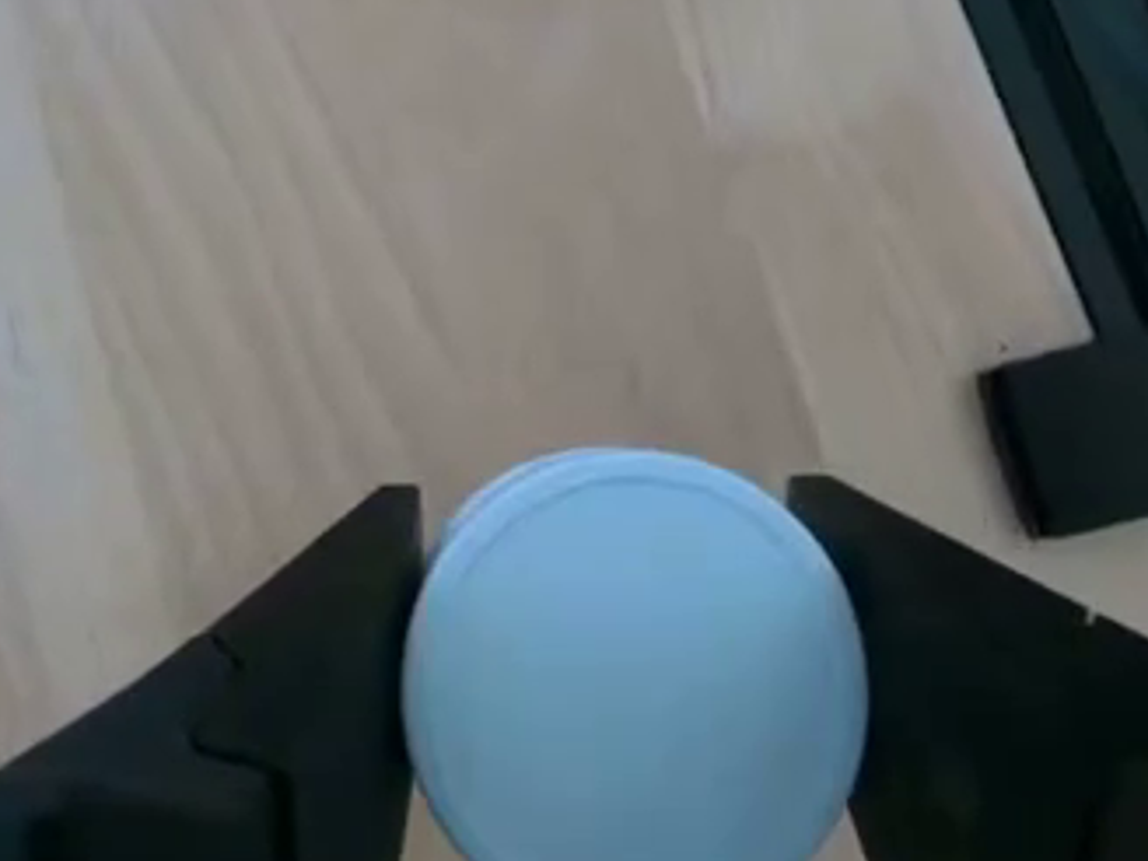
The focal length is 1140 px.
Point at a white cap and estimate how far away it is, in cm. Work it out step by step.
Pixel: (635, 652)
Edges: (404, 689), (862, 689)
Span in pixels = 862 - 404 = 458 px
Real span: about 3.5 cm
Distance = focal length * real span / span in pixels = 1140 * 3.5 / 458 = 8.7 cm
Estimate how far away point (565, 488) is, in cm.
8.8
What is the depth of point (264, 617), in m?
0.08
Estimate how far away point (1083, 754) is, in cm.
6.0
